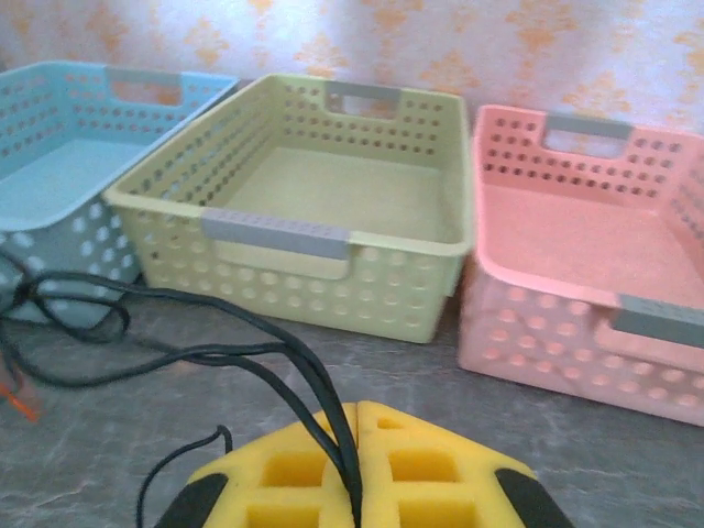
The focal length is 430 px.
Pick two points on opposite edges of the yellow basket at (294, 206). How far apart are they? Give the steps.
Physical size ≈ 20.6 cm
Edge pixels: (127, 172), (474, 224)
Size in the image = sqrt((474 - 127)^2 + (224 - 172)^2) = 351 px
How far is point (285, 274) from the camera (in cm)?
25.1
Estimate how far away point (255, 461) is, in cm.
6.8
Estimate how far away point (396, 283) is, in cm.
24.2
